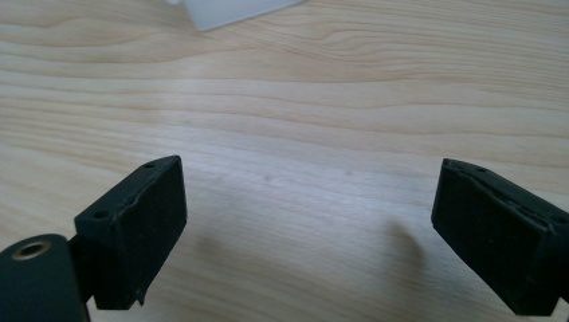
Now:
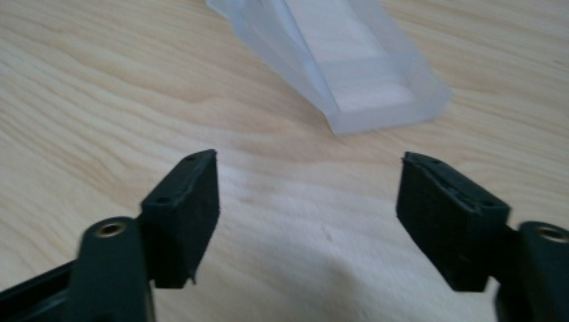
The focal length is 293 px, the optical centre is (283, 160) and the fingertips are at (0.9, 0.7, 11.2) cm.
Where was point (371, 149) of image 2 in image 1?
[238, 39]
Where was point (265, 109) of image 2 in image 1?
[126, 21]
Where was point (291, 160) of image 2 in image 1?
[153, 62]
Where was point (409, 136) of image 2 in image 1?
[279, 20]
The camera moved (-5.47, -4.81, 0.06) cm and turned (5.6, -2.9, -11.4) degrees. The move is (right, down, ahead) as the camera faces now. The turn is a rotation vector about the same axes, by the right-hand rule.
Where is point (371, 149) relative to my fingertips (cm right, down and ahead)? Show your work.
Match in image 1: (238, 39)
Lens distortion: small
With the camera's turn undone = (238, 39) rotated by (-5.6, 2.9, 11.4) degrees = (275, 67)
Parallax in x = 275 - 371 = -96 px
Pixels from centre = 275 - 283 = -8 px
Depth = (focal length * move right - pixels from centre * move ahead) / parallax = (293 * (-5.47) - (-8) * 0.06) / (-96) = (-1602.71 - (-0.48)) / (-96) = -1602.23 / (-96) = 16.7 cm
Right of the camera = (x - centre x) * depth / focal length = (371 - 283) * 16.7 / 293 = 5.0 cm
Down from the camera = (y - centre y) * depth / focal length = (149 - 160) * 16.7 / 293 = -0.6 cm
Offset = (right, down, depth) - fingertips = (5.0, -0.6, 16.7) - (0.9, 0.7, 11.2) = (4.1, -1.3, 5.5) cm
If I closed now, would that point be between the fingertips? no
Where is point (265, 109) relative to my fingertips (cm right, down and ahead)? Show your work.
Match in image 1: (126, 21)
Lens distortion: small
With the camera's turn undone = (126, 21) rotated by (-5.6, 2.9, 11.4) degrees = (176, 33)
Parallax in x = 176 - 265 = -89 px
Pixels from centre = 176 - 283 = -107 px
Depth = (focal length * move right - pixels from centre * move ahead) / parallax = (293 * (-5.47) - (-107) * 0.06) / (-89) = (-1602.71 - (-6.42)) / (-89) = -1596.29 / (-89) = 17.9 cm
Right of the camera = (x - centre x) * depth / focal length = (265 - 283) * 17.9 / 293 = -1.1 cm
Down from the camera = (y - centre y) * depth / focal length = (109 - 160) * 17.9 / 293 = -3.1 cm
Offset = (right, down, depth) - fingertips = (-1.1, -3.1, 17.9) - (0.9, 0.7, 11.2) = (-2.0, -3.8, 6.7) cm
If I closed now, would that point be between the fingertips? no
